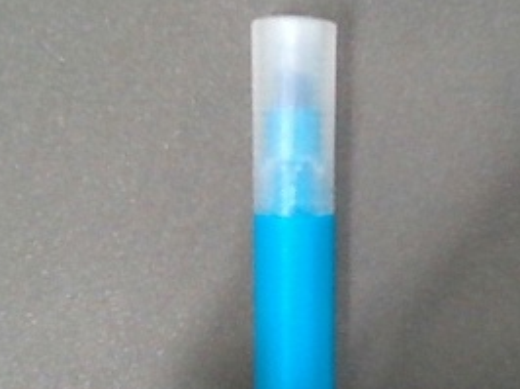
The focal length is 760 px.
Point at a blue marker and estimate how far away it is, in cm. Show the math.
Position in the image: (298, 380)
Edge pixels: (255, 352), (335, 352)
Apparent size = 335 - 255 = 80 px
Real size ≈ 1.5 cm
Distance from the camera = focal length * real size / apparent size = 760 * 1.5 / 80 = 14.2 cm
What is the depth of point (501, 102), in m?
0.144
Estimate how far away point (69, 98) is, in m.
0.144
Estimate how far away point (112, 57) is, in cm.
14.3
